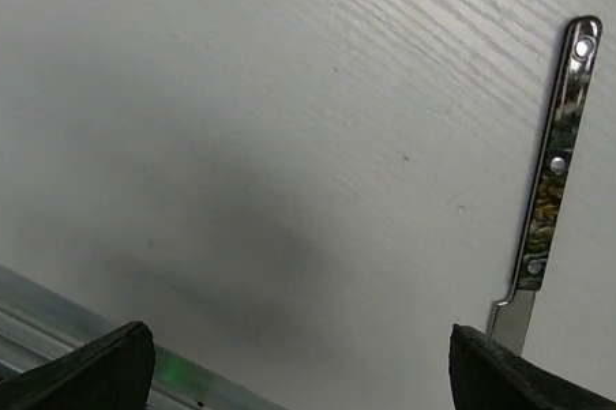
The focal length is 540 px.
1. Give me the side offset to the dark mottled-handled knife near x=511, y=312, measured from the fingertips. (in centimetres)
Probably 9.8 centimetres to the right.
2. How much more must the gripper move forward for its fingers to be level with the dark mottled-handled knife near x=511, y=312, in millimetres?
Still 68 millimetres.
